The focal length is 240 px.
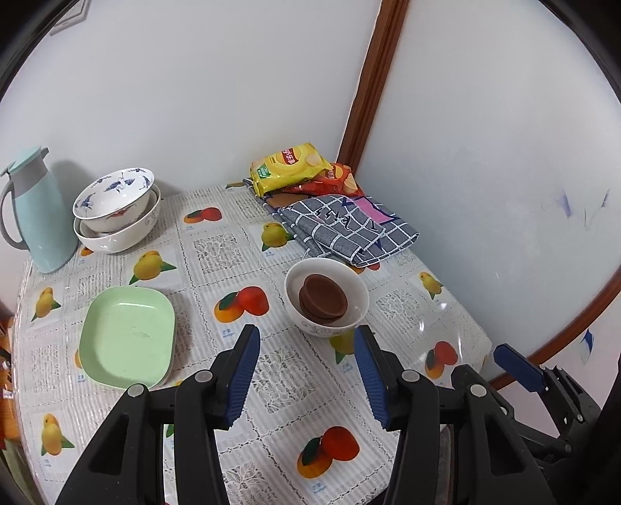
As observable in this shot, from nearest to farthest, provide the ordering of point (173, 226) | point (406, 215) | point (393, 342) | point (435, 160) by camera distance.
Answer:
point (393, 342)
point (173, 226)
point (435, 160)
point (406, 215)

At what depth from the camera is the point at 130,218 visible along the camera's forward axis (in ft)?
1.069

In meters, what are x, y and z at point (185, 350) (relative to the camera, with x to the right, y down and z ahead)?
(-0.163, 0.108, 0.278)

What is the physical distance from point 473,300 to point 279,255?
518mm

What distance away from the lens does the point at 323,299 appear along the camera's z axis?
1.083 feet

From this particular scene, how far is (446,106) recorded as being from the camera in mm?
416

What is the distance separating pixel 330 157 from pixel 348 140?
0.086m

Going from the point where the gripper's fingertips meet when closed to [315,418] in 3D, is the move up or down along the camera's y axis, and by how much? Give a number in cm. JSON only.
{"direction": "down", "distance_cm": 15.0}

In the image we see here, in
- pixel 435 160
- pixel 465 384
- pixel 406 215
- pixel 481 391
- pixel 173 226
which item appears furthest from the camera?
pixel 406 215

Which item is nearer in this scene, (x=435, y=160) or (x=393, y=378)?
(x=393, y=378)

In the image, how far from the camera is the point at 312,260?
1.186 ft

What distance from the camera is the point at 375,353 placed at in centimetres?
9.3

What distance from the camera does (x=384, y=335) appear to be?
365 mm

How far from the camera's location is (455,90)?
1.230 feet

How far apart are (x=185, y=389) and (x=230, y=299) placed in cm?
28.9

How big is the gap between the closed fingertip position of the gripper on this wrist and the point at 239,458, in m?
0.208

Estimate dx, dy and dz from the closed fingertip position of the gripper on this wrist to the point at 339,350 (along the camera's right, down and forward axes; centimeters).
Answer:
(4.7, 8.1, 20.1)

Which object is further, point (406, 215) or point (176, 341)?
point (406, 215)

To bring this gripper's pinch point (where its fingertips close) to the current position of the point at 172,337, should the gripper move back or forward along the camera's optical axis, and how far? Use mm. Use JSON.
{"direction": "forward", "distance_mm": 118}

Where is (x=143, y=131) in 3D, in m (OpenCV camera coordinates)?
(-0.348, -0.296, 0.356)

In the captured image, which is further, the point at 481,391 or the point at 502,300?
the point at 502,300

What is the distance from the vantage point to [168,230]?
41.2 cm

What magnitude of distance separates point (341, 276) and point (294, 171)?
287 mm

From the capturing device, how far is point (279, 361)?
303mm

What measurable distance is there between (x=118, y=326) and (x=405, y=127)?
0.787 meters

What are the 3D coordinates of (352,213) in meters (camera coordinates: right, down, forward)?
(0.102, -0.127, 0.516)

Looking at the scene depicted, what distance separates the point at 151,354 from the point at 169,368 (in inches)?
1.97
